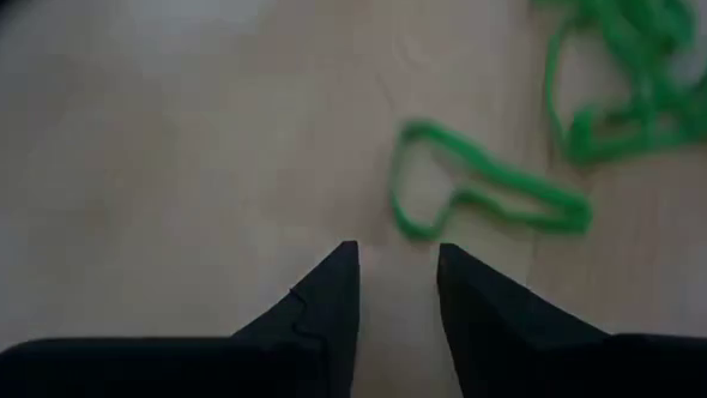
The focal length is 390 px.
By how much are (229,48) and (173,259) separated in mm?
96

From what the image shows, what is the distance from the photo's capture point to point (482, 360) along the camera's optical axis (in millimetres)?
72

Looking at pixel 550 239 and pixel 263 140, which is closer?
pixel 550 239

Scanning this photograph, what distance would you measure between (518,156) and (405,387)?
0.279 feet

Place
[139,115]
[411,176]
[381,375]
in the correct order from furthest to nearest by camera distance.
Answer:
[139,115] > [411,176] > [381,375]

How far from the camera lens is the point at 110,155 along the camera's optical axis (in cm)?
14.9

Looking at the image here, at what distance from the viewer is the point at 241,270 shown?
12.5 cm

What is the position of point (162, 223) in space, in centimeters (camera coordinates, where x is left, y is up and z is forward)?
(6.6, -0.8, 13.4)

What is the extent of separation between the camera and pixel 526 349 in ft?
0.183

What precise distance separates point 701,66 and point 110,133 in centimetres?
23.3

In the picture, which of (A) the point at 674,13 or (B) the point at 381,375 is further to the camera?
(A) the point at 674,13

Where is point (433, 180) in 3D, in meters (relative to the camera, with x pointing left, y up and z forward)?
(-0.028, 0.006, 0.134)

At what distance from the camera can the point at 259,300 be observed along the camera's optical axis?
0.394 feet

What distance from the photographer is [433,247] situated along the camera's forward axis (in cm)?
12.4

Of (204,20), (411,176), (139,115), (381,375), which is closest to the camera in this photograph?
(381,375)

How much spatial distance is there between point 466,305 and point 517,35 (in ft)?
0.433

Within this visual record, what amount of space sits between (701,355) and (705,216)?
0.120 m

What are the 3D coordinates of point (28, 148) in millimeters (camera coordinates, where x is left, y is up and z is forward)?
(129, 20, 153)

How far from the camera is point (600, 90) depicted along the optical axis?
0.479ft

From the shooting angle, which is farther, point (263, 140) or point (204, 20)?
point (204, 20)

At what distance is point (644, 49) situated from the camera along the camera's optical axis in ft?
0.500

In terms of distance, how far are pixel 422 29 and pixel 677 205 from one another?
0.115 m

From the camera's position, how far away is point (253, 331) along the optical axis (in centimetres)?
6.1
